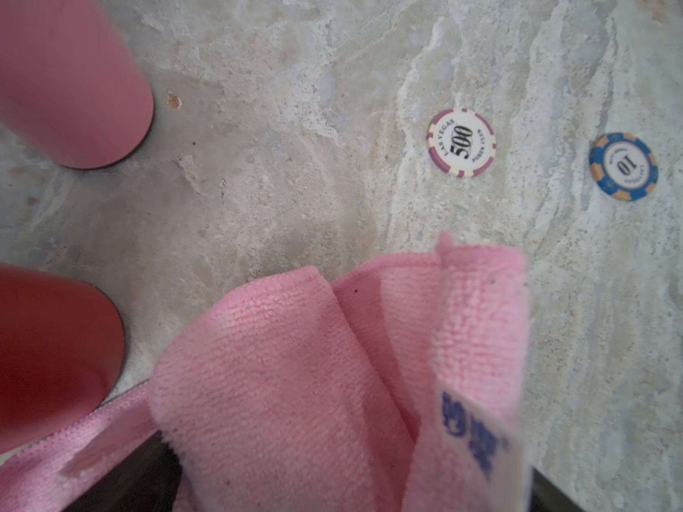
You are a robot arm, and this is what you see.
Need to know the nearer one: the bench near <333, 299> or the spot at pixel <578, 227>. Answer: I can't find the bench in this picture.
Find any red thermos and give the pixel. Answer: <11, 355>
Where in the image do you see any pink thermos, and how far from the camera (in mm)? Answer: <34, 67>, 96 millimetres
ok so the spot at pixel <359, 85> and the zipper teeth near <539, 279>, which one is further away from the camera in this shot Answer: No zipper teeth in view, so I can't say.
